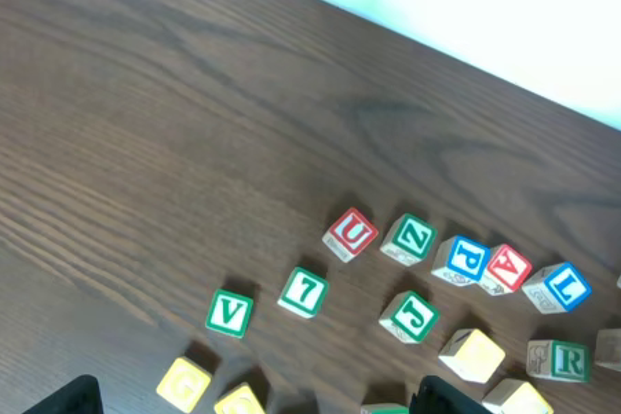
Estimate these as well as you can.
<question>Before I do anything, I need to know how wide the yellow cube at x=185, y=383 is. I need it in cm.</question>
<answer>3.0</answer>
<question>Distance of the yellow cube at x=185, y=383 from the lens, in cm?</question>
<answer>32.9</answer>
